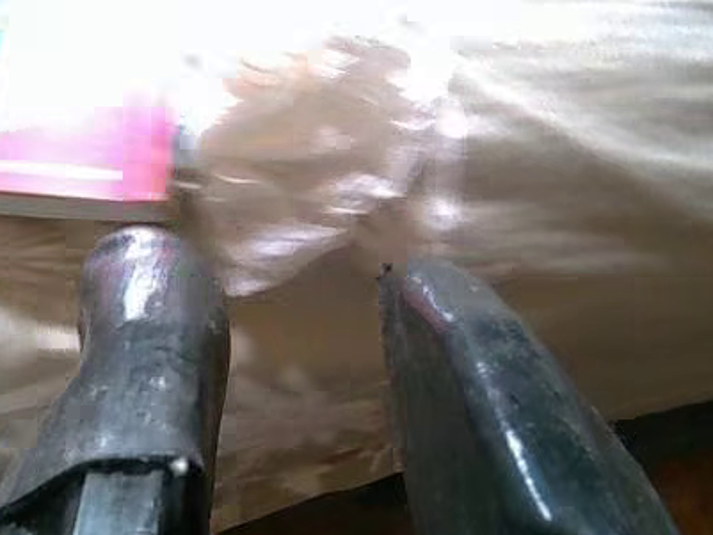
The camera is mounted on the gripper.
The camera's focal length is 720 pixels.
Input: What's the distance from my viewpoint to the point at (317, 221), in cm? Roughly is fine. Don't use digits.
Output: Twenty centimetres.
Input: Could you estimate how far the point at (338, 32) is from the camera, in cm? Roughly is fine. Don't use digits.
Output: Twenty-one centimetres.
Input: The point at (123, 301) and the point at (317, 221): distance, in cm? Roughly is fine. Don't use digits.
Output: Thirteen centimetres.
Input: distance from camera to the point at (173, 98), in cm? Roughly is fine. Don't use digits.
Output: Nineteen centimetres.
Input: What is the range offset of the point at (415, 70) behind the point at (123, 301), in cm? Roughly is fine. Don't use digits.
Output: Thirteen centimetres.
